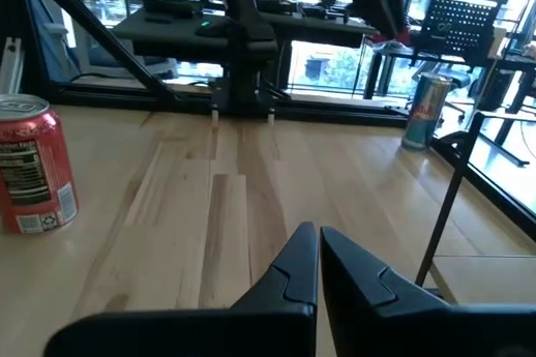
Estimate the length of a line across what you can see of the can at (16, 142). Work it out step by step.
Real size ≈ 12.8 cm
Endpoints: (5, 94), (39, 232)
Size in pixels = √((39 − 5)² + (232 − 94)²) = 142 px
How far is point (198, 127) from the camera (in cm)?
59.5
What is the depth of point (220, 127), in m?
0.61
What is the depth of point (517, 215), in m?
0.46
